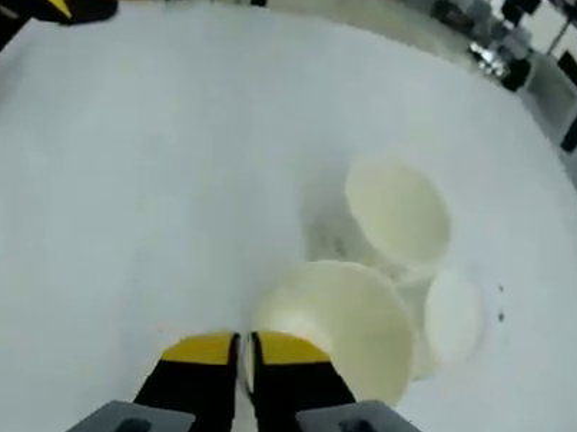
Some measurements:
Seen from the camera, the white table at <126, 136> lies at a depth of 221 mm.
Seen from the camera, point <394, 232> lies at a depth of 142 mm.
Seen from the camera, point <146, 365> lies at a depth of 149 mm.
Seen from the camera, point <105, 326> lies at a depth of 151 mm.
Seen from the camera, point <9, 243> lies at a depth of 147 mm.
Seen from the camera, point <417, 7> lies at a depth of 3564 mm.
